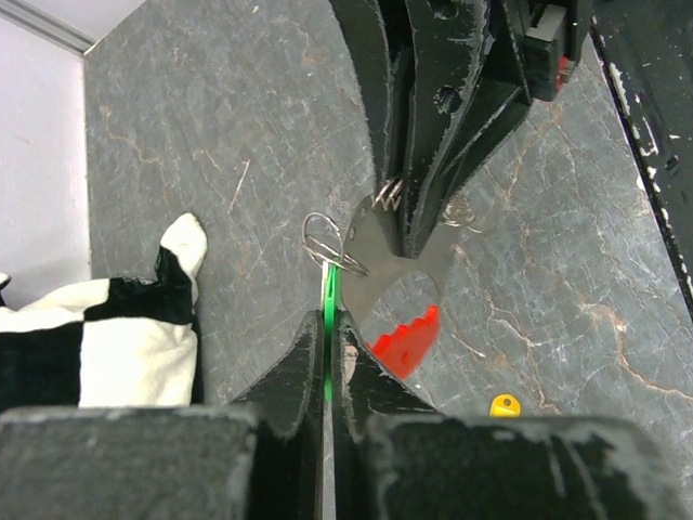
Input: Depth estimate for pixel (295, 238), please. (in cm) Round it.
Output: Depth: 51 cm.
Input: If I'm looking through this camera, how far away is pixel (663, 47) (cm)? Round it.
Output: 36 cm or so.
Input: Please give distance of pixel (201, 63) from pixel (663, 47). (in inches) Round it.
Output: Roughly 21 in.
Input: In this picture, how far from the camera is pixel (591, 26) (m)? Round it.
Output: Depth: 0.39 m.
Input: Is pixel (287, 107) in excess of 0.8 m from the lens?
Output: No.
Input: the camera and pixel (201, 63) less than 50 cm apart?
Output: No.
